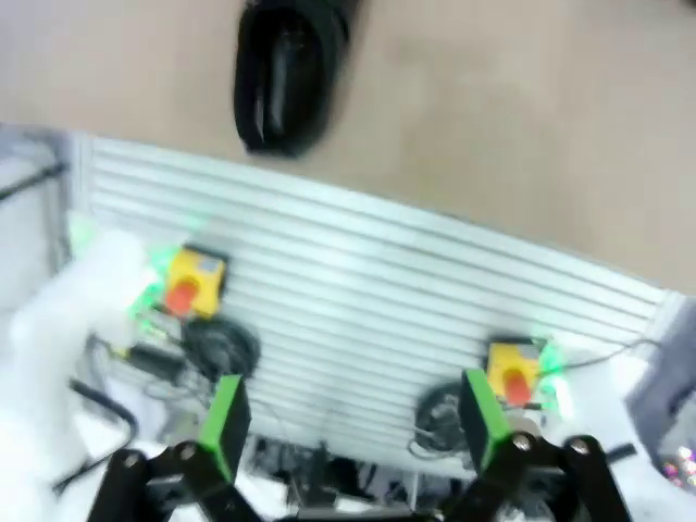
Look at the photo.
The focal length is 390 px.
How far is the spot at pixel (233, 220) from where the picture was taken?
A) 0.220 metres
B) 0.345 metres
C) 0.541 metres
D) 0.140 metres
C) 0.541 metres
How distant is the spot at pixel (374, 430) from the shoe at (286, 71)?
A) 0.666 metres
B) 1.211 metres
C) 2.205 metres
A) 0.666 metres
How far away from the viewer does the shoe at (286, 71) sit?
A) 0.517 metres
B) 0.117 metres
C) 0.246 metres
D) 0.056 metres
C) 0.246 metres
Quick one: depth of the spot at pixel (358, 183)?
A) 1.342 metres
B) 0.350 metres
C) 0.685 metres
B) 0.350 metres
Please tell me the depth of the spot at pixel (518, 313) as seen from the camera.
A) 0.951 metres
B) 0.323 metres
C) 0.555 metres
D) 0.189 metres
C) 0.555 metres
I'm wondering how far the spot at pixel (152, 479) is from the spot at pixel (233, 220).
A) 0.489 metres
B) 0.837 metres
A) 0.489 metres
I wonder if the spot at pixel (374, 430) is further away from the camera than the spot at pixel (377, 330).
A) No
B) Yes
B) Yes
